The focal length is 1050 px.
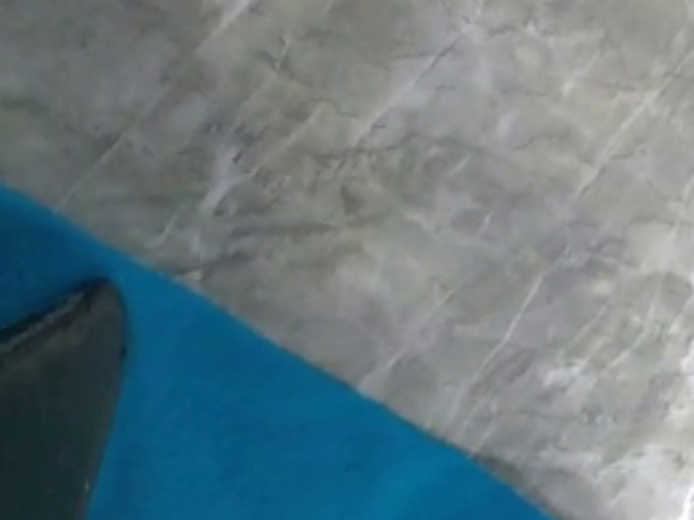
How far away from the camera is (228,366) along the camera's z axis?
0.169 metres

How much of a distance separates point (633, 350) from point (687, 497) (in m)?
0.045

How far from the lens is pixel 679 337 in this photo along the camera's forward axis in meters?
0.210

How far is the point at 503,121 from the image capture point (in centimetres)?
17.4

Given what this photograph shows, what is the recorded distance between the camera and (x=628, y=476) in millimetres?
218

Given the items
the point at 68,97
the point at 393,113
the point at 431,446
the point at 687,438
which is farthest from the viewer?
the point at 687,438

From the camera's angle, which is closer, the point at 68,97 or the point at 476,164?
the point at 68,97

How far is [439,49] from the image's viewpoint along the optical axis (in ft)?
0.540

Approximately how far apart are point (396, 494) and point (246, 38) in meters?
0.087

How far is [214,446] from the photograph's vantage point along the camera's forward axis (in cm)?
17.3

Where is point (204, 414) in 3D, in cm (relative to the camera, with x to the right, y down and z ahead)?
(-2.2, 2.4, 17.0)

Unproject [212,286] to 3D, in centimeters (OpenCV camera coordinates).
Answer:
(-2.0, 0.4, 16.4)

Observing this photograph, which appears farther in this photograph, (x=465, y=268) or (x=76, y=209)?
(x=465, y=268)

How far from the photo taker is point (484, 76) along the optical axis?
6.69 inches

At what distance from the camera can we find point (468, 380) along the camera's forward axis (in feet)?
0.628

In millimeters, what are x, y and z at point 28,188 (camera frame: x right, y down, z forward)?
(-43, -10, 147)

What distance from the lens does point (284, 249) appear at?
0.167 metres

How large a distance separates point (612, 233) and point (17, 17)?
0.110m

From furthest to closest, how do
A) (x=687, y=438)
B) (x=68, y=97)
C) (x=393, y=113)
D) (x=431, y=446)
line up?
1. (x=687, y=438)
2. (x=431, y=446)
3. (x=393, y=113)
4. (x=68, y=97)

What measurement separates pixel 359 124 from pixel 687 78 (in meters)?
0.067

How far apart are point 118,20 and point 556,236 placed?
86mm

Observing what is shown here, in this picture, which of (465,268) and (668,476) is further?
(668,476)

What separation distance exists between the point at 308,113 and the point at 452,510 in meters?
0.083
